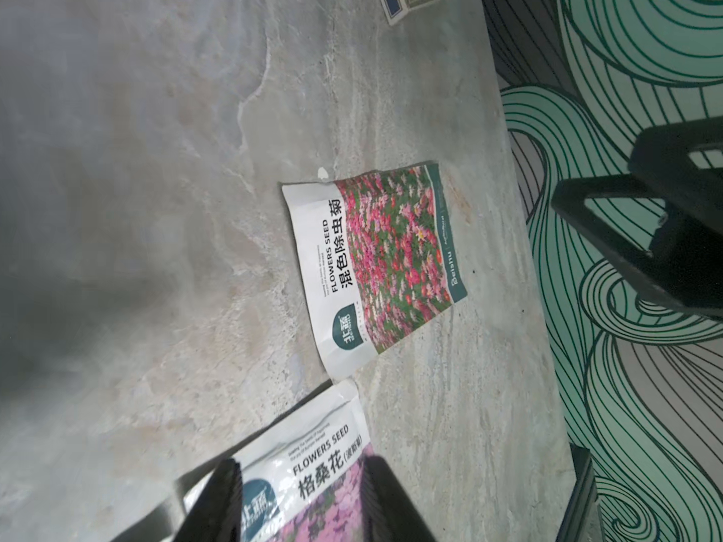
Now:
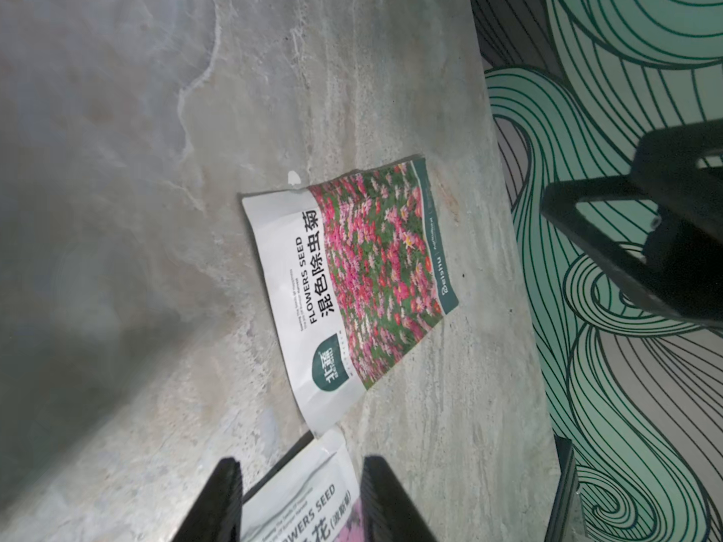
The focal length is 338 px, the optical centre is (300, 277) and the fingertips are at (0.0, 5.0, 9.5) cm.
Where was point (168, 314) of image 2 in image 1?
[225, 267]
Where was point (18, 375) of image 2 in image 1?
[126, 295]
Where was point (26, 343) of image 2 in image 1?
[132, 274]
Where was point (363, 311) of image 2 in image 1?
[377, 288]
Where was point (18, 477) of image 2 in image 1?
[124, 366]
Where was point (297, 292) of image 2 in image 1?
[322, 264]
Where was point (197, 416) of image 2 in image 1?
[243, 348]
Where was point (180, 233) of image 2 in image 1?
[236, 208]
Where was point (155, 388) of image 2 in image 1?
[213, 321]
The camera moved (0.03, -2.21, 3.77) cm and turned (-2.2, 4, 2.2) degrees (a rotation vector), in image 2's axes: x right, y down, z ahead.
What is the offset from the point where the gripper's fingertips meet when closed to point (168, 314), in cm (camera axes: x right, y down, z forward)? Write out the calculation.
Match in image 1: (225, 267)
Lens distortion: small
Without the rotation = (225, 267) rotated by (2.2, -4, -2.2) degrees = (199, 257)
Shift in y = 257 - 314 = -57 px
Pixels from centre = 257 - 277 = -20 px
Depth = (focal length * move down - pixels from centre * move ahead) / shift = (338 * (-2.21) - (-20) * 3.77) / (-57) = (-746.98 - (-75.4)) / (-57) = -671.58 / (-57) = 11.8 cm
Right of the camera = (x - centre x) * depth / focal length = (168 - 300) * 11.8 / 338 = -4.6 cm
Down from the camera = (y - centre y) * depth / focal length = (314 - 277) * 11.8 / 338 = 1.3 cm
From the fingertips = (right, down, depth) - fingertips = (-4.6, 1.3, 11.8) - (0.0, 5.0, 9.5) = (-4.6, -3.7, 2.3) cm
Would closing now pinch that exact spot? no
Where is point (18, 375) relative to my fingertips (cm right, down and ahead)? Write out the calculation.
Match in image 1: (126, 295)
Lens distortion: small
Without the rotation = (126, 295) rotated by (2.2, -4, -2.2) degrees = (96, 290)
Shift in y = 290 - 375 = -85 px
Pixels from centre = 290 - 277 = 13 px
Depth = (focal length * move down - pixels from centre * move ahead) / shift = (338 * (-2.21) - 13 * 3.77) / (-85) = (-746.98 - 49.01) / (-85) = -795.99 / (-85) = 9.4 cm
Right of the camera ≈ -7.8 cm
Down from the camera ≈ 2.5 cm
From the fingertips = (right, down, depth) - fingertips = (-7.8, 2.5, 9.4) - (0.0, 5.0, 9.5) = (-7.8, -2.5, -0.1) cm
Would closing now pinch that exact spot? no
